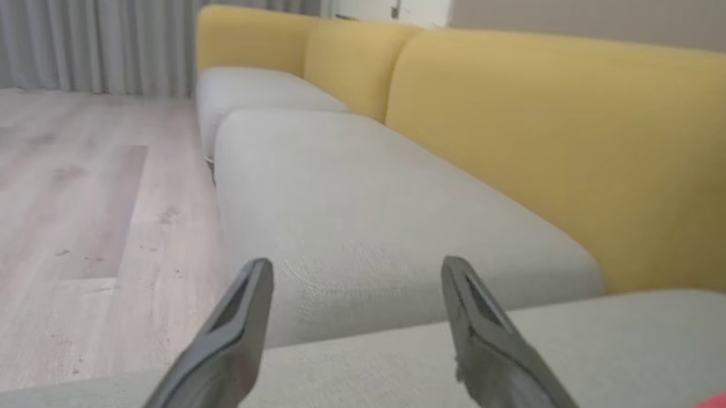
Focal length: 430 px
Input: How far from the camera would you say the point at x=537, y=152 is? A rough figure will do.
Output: 0.9 m
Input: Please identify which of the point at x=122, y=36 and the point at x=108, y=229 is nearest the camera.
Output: the point at x=108, y=229
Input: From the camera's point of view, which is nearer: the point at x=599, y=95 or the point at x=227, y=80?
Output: the point at x=599, y=95
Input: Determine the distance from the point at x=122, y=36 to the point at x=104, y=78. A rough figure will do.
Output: 0.3 m
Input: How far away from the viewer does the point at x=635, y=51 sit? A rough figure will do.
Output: 0.8 m
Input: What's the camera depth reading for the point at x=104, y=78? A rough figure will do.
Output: 3.1 m
